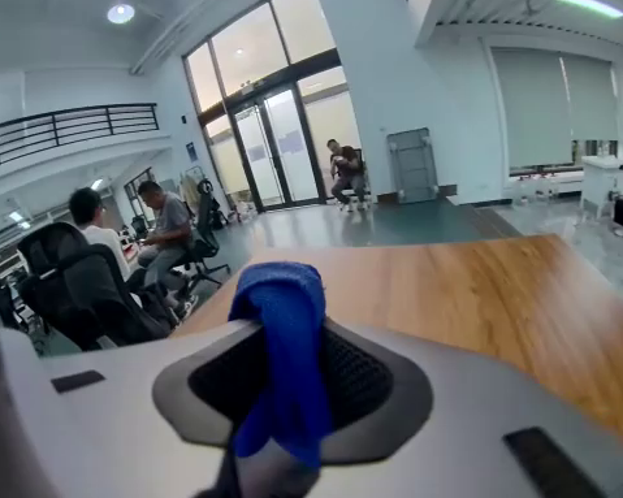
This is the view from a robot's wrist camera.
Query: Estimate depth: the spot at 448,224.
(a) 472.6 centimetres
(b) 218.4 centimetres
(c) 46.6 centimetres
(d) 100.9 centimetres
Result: (b) 218.4 centimetres
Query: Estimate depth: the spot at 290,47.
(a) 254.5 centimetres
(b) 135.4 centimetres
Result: (a) 254.5 centimetres
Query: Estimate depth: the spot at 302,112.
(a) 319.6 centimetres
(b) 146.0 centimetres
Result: (a) 319.6 centimetres
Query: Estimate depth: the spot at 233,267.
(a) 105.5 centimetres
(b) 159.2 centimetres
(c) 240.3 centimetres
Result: (c) 240.3 centimetres
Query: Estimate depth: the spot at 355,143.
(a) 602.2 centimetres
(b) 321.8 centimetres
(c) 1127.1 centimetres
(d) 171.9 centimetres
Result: (b) 321.8 centimetres
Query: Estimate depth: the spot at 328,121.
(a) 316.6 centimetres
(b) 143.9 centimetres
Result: (a) 316.6 centimetres
